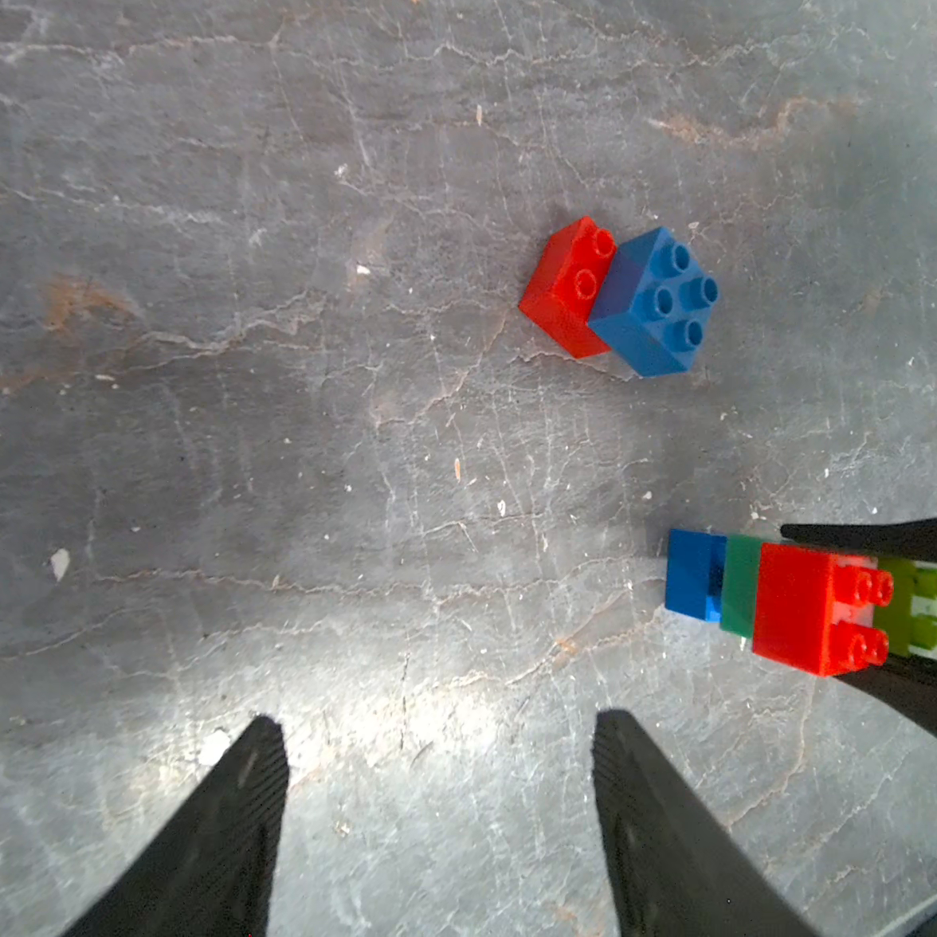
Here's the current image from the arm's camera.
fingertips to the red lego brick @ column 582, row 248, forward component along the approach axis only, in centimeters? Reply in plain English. For the fingertips to be even with the red lego brick @ column 582, row 248, the arm must advance 12.5 cm.
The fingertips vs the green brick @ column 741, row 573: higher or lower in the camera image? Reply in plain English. The fingertips are lower in the camera image.
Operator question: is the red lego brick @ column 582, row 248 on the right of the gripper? Yes.
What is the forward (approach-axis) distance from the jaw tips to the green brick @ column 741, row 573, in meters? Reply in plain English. Only counting the approach direction, the green brick @ column 741, row 573 is forward of the fingertip plane by 0.078 m.
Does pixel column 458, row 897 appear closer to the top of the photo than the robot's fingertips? No.
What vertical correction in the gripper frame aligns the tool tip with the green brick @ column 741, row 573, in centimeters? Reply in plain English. The up/down offset of the green brick @ column 741, row 573 from the tool axis, in gripper coordinates, is 2.7 cm down.
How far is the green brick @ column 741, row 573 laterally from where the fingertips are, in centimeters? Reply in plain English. The left/right gap between the gripper fingers and the green brick @ column 741, row 573 measures 10.2 cm right.
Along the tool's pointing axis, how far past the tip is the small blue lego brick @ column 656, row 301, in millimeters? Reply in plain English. In the gripper's forward direction, the gap from the tips to the small blue lego brick @ column 656, row 301 measures 101 mm.
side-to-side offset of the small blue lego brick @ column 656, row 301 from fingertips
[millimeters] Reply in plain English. The lateral shift required before the jaws line up with the small blue lego brick @ column 656, row 301 is 67 mm right.
